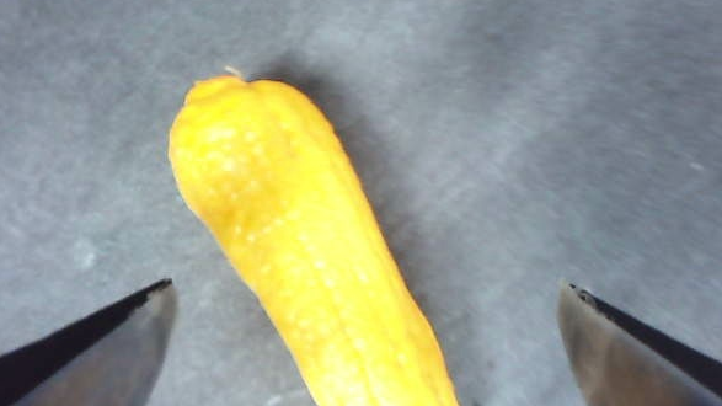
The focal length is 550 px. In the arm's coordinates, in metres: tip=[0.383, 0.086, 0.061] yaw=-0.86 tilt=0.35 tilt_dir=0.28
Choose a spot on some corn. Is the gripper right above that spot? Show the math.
Corn: pixel (306, 277)
Going straight down, the gripper lands at: (369, 281)
Gap right in the picture ≈ -0.016 m
Gap up in the picture ≈ 0.002 m
Picture right, in the arm's axes = (cos(yaw), sin(yaw)) = (cos(-0.86), sin(-0.86)) = (0.652, -0.758)
Picture up, in the arm's axes = (-sin(yaw), cos(yaw)) = (0.758, 0.652)
Move = gap right * picture right + gap up * picture up = -0.016 * (0.652, -0.758) + 0.002 * (0.758, 0.652) = (-0.009, 0.013) m
Target = tip + move = (0.383, 0.086) + (-0.009, 0.013) = (0.374, 0.099) m
Distance to move = sqrt((-0.009)^2 + 0.013^2) = 0.016 m
Lined up (within 0.02 m)? 0.016 < 0.02, so yes
